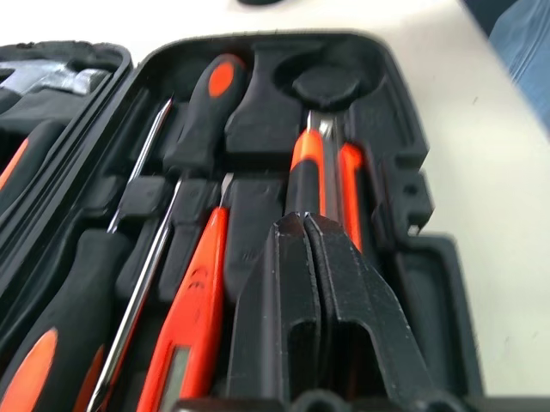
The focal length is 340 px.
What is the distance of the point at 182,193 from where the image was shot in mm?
133

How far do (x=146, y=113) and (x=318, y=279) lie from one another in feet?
0.505

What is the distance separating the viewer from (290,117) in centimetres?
15.9

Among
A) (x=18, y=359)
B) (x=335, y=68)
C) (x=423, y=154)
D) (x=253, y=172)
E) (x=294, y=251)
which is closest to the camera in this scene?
(x=294, y=251)

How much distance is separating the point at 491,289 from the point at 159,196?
12.8 centimetres

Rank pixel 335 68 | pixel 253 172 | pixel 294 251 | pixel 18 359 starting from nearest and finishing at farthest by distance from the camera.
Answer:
pixel 294 251, pixel 18 359, pixel 253 172, pixel 335 68

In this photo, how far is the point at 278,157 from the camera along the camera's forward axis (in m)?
0.154

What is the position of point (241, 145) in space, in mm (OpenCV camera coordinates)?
(-14, -28, 155)

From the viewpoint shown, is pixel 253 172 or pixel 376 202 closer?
pixel 376 202

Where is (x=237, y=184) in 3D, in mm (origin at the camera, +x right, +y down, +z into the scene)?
(-14, -9, 133)

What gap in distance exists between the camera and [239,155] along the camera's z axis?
0.156 m

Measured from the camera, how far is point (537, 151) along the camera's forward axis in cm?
15.7

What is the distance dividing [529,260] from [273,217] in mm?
97

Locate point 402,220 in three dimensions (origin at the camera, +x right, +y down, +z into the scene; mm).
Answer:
(42, 4, 109)

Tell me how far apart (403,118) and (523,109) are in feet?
0.277

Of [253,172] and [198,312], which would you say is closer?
[198,312]

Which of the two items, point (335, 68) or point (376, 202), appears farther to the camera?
point (335, 68)

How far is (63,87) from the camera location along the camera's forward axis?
201 millimetres

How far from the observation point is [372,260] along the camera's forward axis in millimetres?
112

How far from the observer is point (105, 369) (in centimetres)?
10.4

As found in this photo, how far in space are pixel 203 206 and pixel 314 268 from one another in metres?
0.071

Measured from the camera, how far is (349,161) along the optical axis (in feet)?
0.445

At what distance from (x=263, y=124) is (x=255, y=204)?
0.154ft
